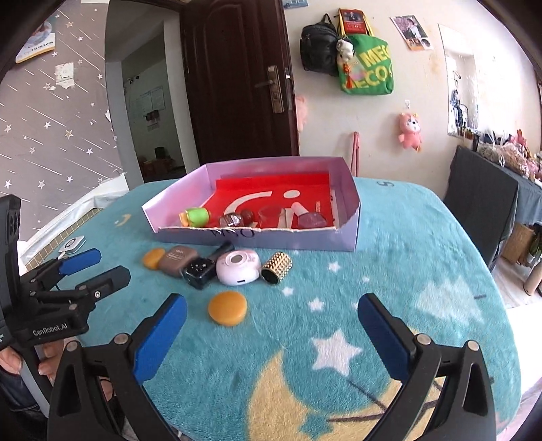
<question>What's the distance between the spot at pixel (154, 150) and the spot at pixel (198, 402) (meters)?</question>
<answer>4.976</answer>
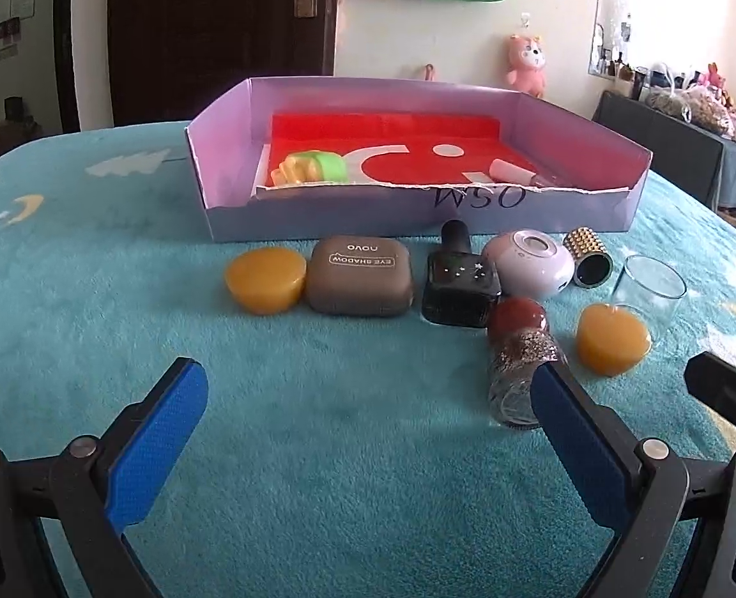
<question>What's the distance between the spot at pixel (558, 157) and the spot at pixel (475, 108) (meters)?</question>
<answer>0.112</answer>
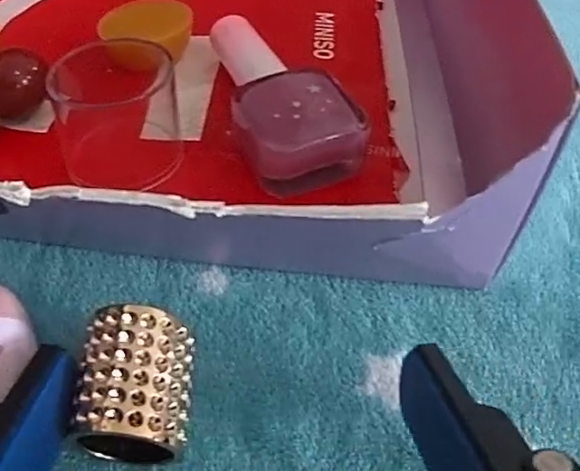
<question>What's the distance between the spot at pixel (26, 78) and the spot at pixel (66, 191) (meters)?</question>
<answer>0.081</answer>
